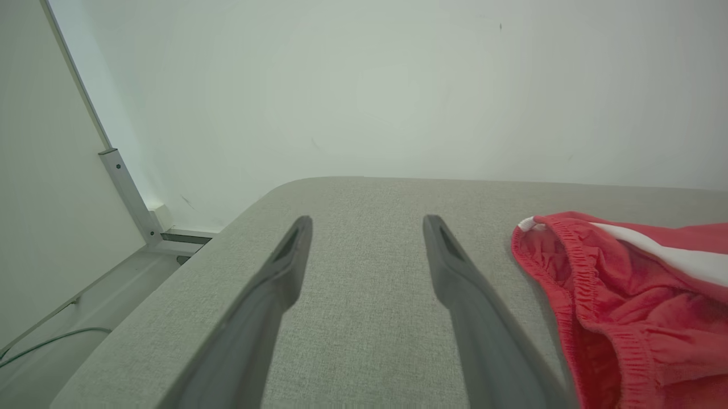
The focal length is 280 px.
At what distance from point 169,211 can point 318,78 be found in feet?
2.28

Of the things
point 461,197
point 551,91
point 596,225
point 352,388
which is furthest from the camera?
point 551,91

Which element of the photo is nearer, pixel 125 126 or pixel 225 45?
pixel 225 45

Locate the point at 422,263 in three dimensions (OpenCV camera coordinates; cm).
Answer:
(6.1, 4.9, 28.9)

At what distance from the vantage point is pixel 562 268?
0.795 ft

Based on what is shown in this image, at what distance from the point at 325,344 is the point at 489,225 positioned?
0.23m

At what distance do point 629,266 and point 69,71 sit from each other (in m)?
1.08

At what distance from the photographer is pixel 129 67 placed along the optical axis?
695 millimetres

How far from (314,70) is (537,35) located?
45.0 centimetres

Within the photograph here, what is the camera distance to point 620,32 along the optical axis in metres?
0.47

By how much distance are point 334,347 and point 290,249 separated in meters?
0.16

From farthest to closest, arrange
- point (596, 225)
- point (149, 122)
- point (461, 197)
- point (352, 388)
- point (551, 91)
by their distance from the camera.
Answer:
point (149, 122) → point (551, 91) → point (461, 197) → point (596, 225) → point (352, 388)

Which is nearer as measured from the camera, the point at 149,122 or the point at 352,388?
the point at 352,388

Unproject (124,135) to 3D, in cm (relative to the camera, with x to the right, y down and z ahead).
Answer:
(-70.8, -24.0, 78.3)

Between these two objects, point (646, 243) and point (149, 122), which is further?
point (149, 122)

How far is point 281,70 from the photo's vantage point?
626mm

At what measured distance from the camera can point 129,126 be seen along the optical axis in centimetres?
78.5

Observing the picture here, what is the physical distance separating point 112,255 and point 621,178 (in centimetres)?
129.3

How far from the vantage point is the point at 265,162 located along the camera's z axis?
29.39 inches

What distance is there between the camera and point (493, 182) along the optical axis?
1.486ft

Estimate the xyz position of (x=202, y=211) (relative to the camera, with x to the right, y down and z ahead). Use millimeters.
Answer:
(-523, -19, 879)

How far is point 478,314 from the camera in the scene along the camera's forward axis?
0.241ft

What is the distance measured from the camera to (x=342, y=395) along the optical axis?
0.19m
